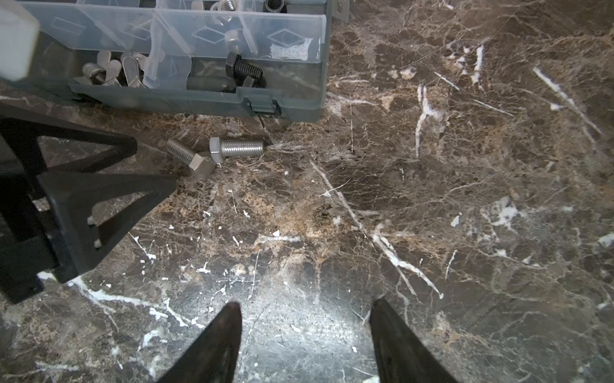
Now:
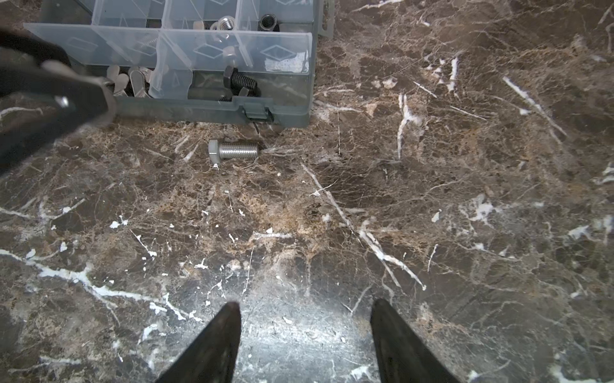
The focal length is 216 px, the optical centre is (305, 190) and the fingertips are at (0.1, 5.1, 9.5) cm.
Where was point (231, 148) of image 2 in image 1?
[234, 146]
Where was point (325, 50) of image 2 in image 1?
[337, 35]
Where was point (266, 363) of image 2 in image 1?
[273, 372]
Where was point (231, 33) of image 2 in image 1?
[234, 14]
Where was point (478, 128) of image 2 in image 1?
[504, 124]
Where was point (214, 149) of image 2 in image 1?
[216, 148]
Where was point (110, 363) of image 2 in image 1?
[109, 370]
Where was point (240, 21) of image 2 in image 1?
[243, 1]
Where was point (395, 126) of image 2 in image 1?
[413, 121]
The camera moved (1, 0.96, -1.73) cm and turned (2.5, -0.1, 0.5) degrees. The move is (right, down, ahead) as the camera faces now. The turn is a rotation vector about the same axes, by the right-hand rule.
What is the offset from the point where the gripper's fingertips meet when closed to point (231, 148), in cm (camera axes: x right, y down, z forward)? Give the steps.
Match in image 1: (234, 146)
Lens distortion: small
Corrected for the turn = (234, 146) rotated by (-2.5, 0.1, -0.5) degrees = (235, 156)
Disparity in y = 156 − 148 = 8 px, too small to triangulate
Depth by eye ≈ 22.9 cm
Right of the camera ≈ -7.9 cm
Down from the camera ≈ -4.1 cm
Offset = (right, down, depth) − fingertips = (-7.9, -4.1, 22.9) − (0.1, 5.1, 9.5) = (-8.0, -9.2, 13.4) cm
Between the fingers? no
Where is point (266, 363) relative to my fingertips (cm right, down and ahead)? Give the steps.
Match in image 1: (273, 372)
Lens distortion: small
Corrected for the turn = (273, 372) rotated by (-2.5, 0.1, -0.5) degrees = (274, 389)
Disparity in y = 389 − 363 = 26 px
Pixels from centre = 389 − 190 = 199 px
Depth = (focal length × move down − pixels from centre × move ahead) / disparity = (216 × 0.96 − 199 × (-1.73)) / 26 = (207.36 − (-344.27)) / 26 = 551.63 / 26 = 21.2 cm
Right of the camera ≈ -3.8 cm
Down from the camera ≈ 15.9 cm
Offset = (right, down, depth) − fingertips = (-3.8, 15.9, 21.2) − (0.1, 5.1, 9.5) = (-3.9, 10.8, 11.7) cm
Between the fingers? no
